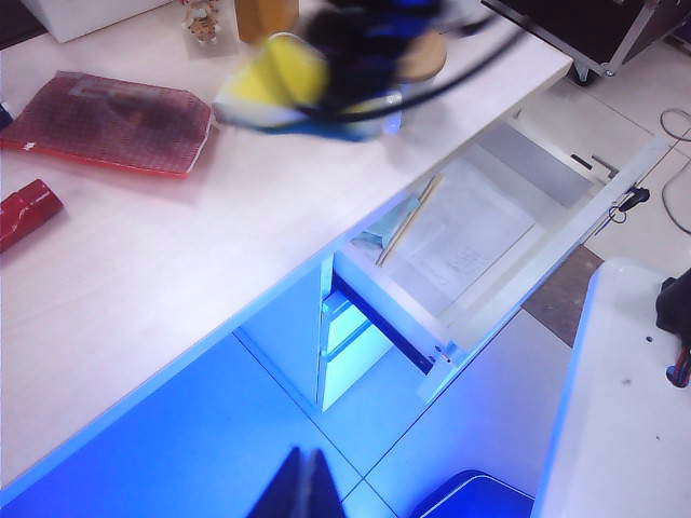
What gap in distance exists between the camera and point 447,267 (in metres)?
0.658

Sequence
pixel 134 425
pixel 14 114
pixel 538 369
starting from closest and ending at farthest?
pixel 14 114, pixel 134 425, pixel 538 369

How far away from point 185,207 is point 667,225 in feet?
5.512

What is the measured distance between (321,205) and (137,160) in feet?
0.593

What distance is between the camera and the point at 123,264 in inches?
17.44

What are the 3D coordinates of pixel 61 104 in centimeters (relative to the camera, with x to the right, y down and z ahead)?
(-29.6, -15.7, 49.6)

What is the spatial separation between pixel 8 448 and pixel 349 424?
0.887 metres

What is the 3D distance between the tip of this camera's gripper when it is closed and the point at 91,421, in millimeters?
346

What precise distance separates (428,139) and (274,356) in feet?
2.442

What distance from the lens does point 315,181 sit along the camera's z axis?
51.4 centimetres

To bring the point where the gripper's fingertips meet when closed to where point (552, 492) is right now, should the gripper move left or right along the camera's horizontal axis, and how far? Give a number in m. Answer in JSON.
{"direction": "right", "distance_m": 0.164}

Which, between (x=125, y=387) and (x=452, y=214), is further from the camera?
(x=452, y=214)

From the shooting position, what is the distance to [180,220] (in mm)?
473

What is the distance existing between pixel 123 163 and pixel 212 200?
0.286 feet

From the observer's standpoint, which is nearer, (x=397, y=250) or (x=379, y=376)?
(x=397, y=250)

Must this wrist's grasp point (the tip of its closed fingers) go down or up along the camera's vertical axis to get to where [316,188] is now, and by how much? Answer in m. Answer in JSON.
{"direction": "up", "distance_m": 0.113}

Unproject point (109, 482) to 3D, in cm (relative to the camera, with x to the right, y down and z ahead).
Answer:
(-52.6, 47.8, 105.6)

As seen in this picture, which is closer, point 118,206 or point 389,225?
point 118,206

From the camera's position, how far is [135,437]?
3.642 ft

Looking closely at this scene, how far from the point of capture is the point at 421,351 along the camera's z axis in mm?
576

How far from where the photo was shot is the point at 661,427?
422 millimetres

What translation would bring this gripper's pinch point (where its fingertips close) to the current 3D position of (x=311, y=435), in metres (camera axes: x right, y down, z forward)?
(-0.092, 0.372, 1.054)

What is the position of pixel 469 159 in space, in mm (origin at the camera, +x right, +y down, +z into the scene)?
(178, -157, 762)

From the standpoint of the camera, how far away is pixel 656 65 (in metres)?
2.096

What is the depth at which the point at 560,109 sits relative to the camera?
189.0 centimetres

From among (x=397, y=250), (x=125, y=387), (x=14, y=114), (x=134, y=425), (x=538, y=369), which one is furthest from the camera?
(x=538, y=369)

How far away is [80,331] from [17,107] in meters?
0.291
